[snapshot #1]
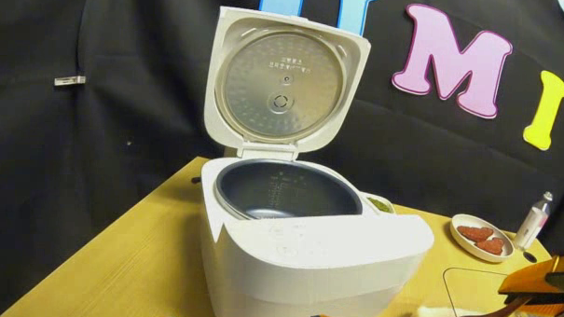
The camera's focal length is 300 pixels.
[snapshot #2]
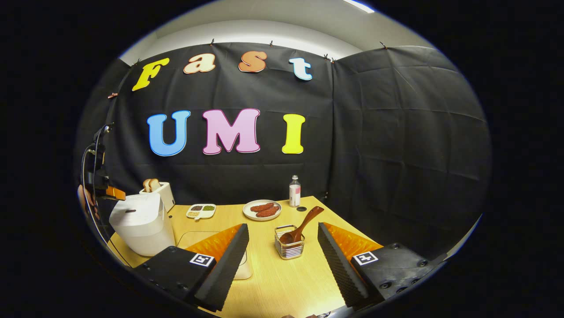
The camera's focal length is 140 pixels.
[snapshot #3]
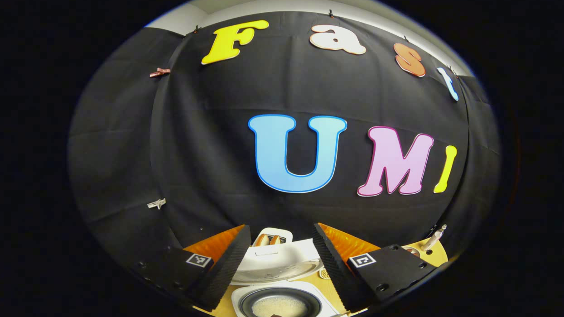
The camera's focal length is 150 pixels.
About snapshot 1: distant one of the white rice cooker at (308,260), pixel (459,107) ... Pixel (459,107)
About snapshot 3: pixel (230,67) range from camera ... 45.9 cm
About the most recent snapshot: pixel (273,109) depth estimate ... 47.7 cm
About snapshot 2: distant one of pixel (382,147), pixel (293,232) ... Pixel (382,147)
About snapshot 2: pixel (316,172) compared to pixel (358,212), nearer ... Pixel (358,212)
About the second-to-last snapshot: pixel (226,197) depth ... 85.8 cm
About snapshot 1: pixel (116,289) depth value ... 31.3 cm
